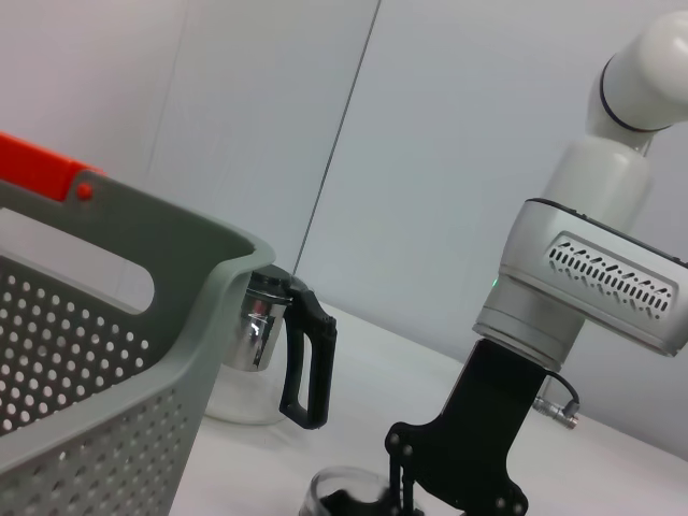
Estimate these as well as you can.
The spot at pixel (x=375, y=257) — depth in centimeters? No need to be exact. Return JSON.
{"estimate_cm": 94}

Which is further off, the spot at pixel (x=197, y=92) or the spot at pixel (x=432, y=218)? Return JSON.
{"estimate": "spot at pixel (x=432, y=218)"}

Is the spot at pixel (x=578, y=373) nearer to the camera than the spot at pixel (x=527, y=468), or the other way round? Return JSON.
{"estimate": "spot at pixel (x=527, y=468)"}

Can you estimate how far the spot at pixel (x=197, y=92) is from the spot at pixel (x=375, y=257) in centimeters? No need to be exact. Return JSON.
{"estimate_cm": 41}

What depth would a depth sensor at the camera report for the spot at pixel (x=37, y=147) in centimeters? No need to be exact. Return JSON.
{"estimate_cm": 36}

